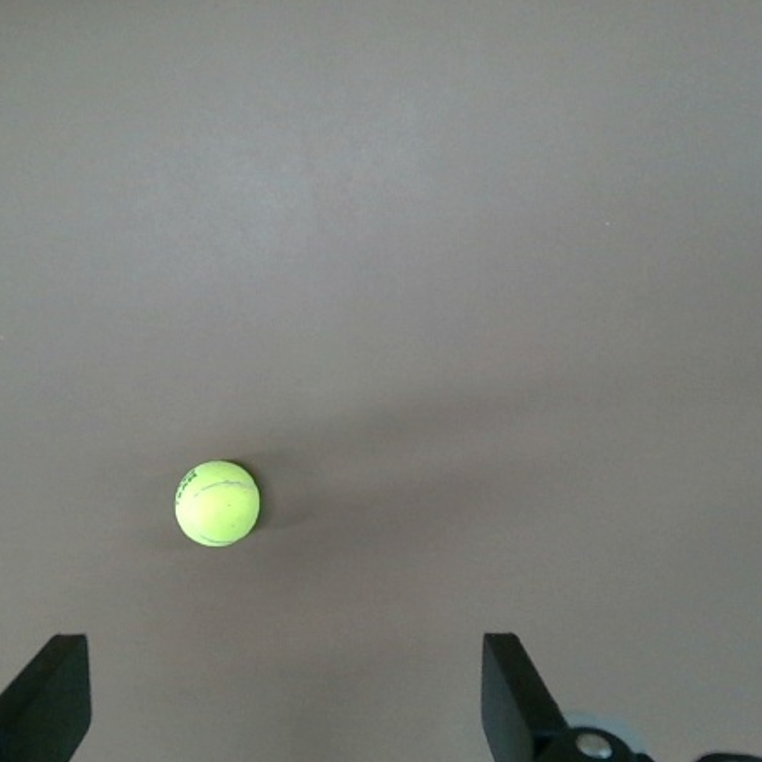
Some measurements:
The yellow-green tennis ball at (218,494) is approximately 0.062m in width.
